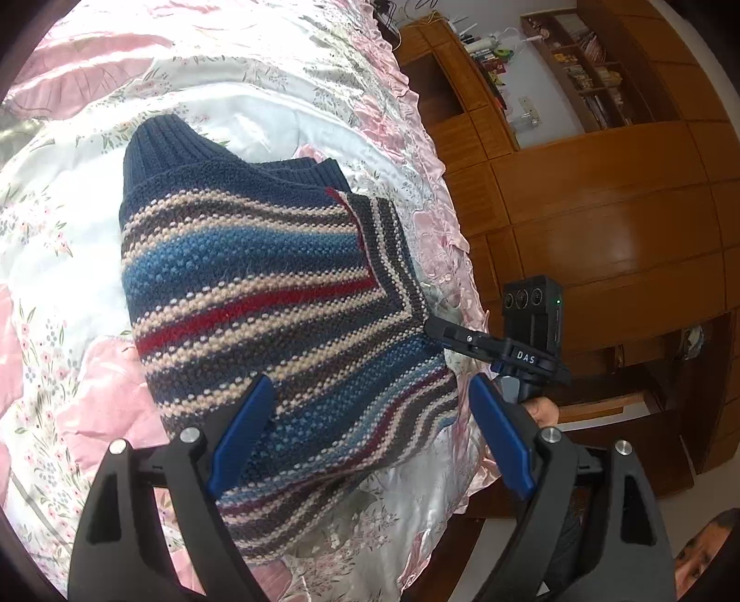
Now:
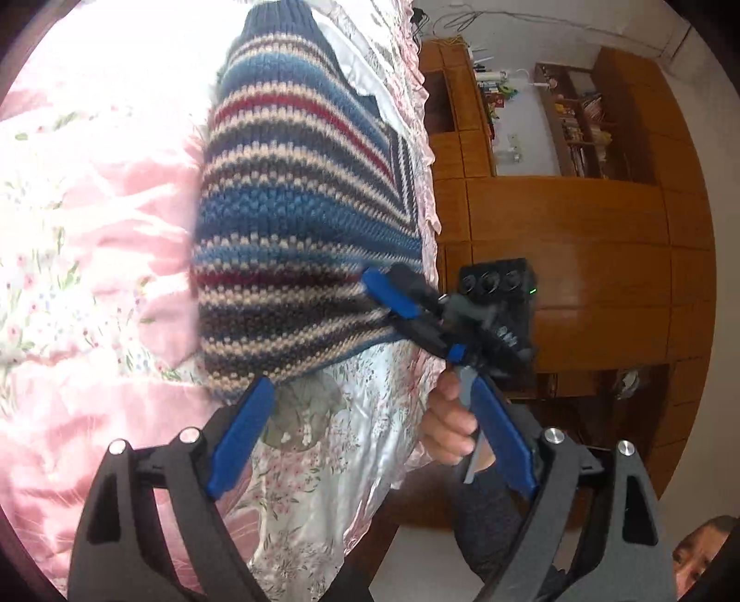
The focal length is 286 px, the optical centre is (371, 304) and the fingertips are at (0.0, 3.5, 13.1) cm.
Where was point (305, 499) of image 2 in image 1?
[344, 578]
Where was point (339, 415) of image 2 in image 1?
[369, 508]
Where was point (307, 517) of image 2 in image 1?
[349, 587]
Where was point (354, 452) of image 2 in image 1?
[393, 526]
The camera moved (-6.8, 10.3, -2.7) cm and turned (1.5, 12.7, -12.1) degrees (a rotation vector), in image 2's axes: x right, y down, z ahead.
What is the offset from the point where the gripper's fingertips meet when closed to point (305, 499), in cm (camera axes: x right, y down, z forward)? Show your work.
Same point in image 1: (344, 578)
Lens distortion: too large to triangulate
Estimated depth ≈ 18.4 cm
Right of the camera ≈ -5.3 cm
Down from the camera ≈ 15.5 cm
Offset = (right, down, depth) - fingertips = (-5.3, 15.5, 18.4) - (0.0, 3.5, 13.1) = (-5.3, 12.0, 5.3) cm
Between the fingers? no
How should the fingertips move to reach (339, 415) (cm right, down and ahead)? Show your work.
Same point in image 1: (369, 508)
Lens distortion: too large to triangulate
Estimated depth ≈ 24.4 cm
Right of the camera ≈ -2.9 cm
Down from the camera ≈ 10.0 cm
Offset = (right, down, depth) - fingertips = (-2.9, 10.0, 24.4) - (0.0, 3.5, 13.1) = (-2.9, 6.5, 11.3) cm
Between the fingers? no
